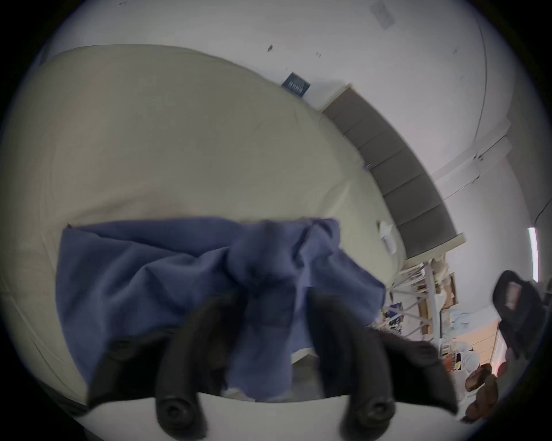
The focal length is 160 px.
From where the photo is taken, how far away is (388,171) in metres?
0.663

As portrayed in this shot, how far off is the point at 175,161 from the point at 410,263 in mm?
916

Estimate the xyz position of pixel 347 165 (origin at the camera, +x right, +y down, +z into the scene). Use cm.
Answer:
(28.6, -22.4, 59.1)

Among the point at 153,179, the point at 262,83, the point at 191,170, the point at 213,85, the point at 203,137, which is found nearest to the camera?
the point at 153,179

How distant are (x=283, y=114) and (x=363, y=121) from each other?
61.6 cm

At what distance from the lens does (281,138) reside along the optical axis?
36.8cm

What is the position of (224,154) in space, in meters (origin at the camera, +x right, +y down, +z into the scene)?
(-0.080, -0.104, 0.233)

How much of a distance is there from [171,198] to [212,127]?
0.538ft

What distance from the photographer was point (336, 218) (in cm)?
35.6

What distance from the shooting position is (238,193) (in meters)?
0.217

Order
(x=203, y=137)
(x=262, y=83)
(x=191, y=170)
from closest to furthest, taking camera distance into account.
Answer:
(x=191, y=170), (x=203, y=137), (x=262, y=83)

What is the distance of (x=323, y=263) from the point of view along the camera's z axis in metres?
0.182

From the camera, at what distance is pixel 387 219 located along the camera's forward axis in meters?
0.614

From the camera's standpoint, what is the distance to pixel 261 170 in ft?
0.886

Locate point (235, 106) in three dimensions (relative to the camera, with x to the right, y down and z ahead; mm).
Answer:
(-98, -279, 323)

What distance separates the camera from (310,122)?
60.3 centimetres

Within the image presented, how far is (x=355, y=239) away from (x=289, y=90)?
106.6 centimetres

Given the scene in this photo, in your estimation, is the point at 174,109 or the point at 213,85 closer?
the point at 174,109

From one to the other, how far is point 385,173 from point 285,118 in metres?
0.567

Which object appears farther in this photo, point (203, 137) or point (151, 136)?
point (203, 137)

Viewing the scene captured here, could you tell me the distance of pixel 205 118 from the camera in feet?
0.793

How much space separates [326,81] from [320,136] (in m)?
0.729

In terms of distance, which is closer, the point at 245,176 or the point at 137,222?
the point at 137,222
